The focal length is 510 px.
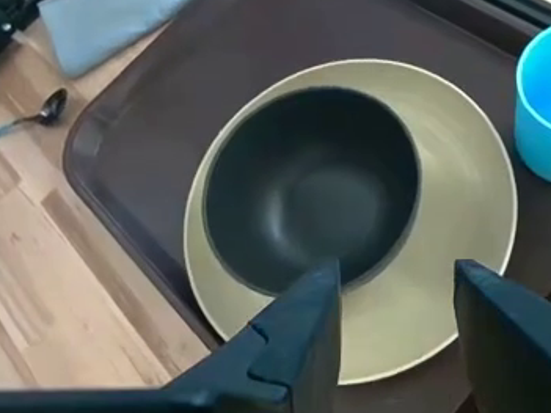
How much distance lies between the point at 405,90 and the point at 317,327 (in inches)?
13.85

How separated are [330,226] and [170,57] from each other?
273 millimetres

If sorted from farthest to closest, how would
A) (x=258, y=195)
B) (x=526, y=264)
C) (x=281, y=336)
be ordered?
(x=258, y=195) → (x=526, y=264) → (x=281, y=336)

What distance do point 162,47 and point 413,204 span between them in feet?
1.114

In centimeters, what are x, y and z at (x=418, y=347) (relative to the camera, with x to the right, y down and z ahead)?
(9.6, 9.5, 33.4)

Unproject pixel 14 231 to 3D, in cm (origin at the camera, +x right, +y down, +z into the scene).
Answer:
(-24.7, 2.4, 53.7)

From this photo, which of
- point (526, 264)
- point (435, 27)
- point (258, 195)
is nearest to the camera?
point (526, 264)

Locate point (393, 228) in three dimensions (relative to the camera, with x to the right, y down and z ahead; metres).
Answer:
(0.080, 0.015, 0.336)

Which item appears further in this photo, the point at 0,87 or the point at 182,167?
the point at 0,87

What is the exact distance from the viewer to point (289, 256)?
0.379 m

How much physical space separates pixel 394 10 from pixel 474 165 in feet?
0.609

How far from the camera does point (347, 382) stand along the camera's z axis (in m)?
0.339

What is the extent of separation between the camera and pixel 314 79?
0.428 metres

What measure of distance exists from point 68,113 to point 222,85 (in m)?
0.179

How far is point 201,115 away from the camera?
499 mm

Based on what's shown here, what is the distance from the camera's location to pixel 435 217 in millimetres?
370

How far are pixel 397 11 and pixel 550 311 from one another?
436mm

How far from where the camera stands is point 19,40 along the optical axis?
0.653 meters

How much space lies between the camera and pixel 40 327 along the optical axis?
1.586ft

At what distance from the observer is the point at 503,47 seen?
399 mm

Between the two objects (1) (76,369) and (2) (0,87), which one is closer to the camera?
(1) (76,369)

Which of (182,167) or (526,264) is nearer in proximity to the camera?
(526,264)

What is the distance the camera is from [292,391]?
0.062 metres
